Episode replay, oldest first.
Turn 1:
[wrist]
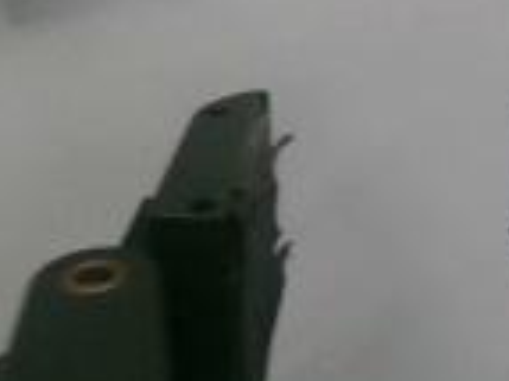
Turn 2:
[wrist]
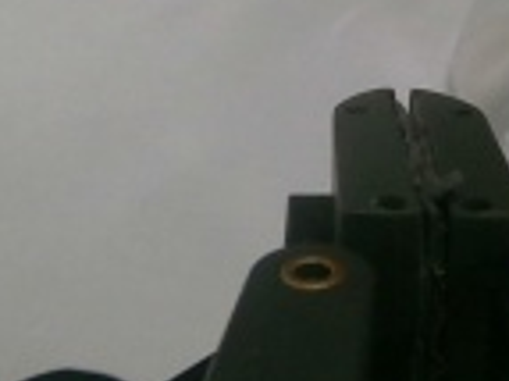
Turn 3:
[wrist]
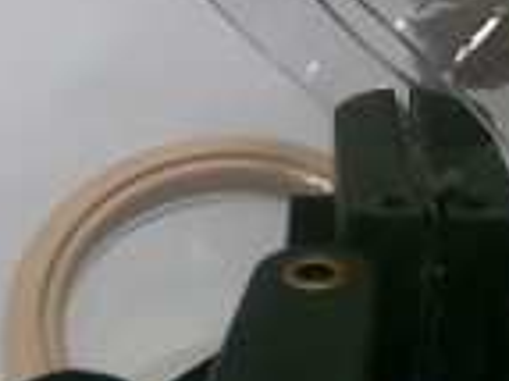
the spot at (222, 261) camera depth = 10 inches.
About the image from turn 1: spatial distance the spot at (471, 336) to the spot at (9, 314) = 3 inches.
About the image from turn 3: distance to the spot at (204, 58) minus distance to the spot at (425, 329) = 9 inches.
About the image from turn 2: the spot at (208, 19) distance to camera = 10 inches.
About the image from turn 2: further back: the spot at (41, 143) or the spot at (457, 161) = The spot at (41, 143).
